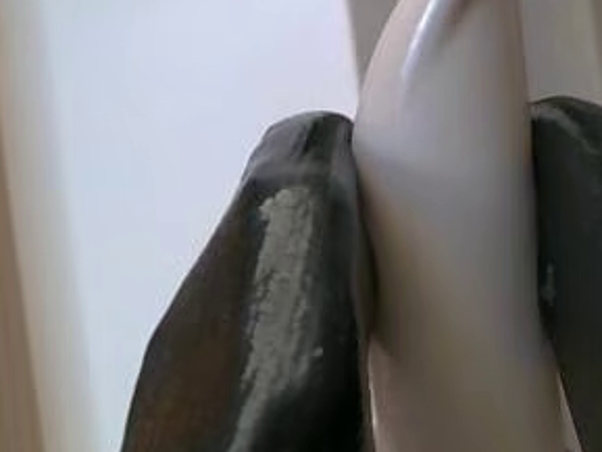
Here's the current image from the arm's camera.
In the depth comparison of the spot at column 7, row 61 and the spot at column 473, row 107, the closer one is the spot at column 473, row 107.
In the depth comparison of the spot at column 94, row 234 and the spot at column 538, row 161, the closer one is the spot at column 538, row 161.
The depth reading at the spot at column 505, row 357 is 8.6 centimetres.
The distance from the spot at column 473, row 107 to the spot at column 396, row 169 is 0.9 centimetres.
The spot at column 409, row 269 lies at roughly 8.3 centimetres from the camera.
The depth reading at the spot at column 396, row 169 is 7.9 centimetres.
